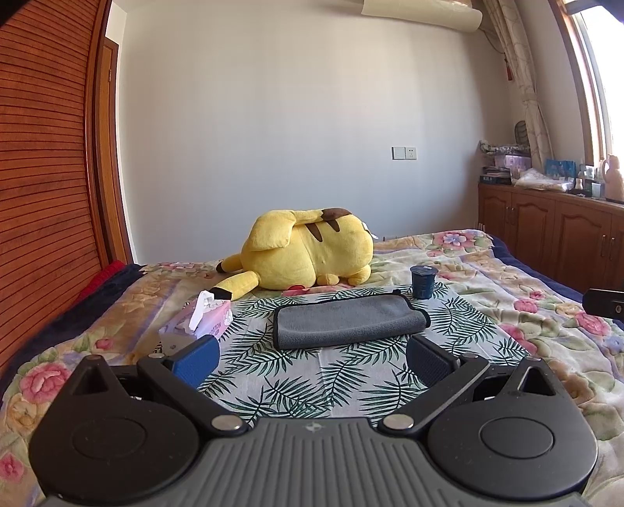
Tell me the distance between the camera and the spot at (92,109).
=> Approx. 0.65 m
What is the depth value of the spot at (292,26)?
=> Approx. 1.39 m
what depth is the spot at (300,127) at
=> Approx. 1.62 m
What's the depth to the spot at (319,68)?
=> Approx. 1.50 m
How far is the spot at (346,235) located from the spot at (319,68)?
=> Approx. 1.36 m
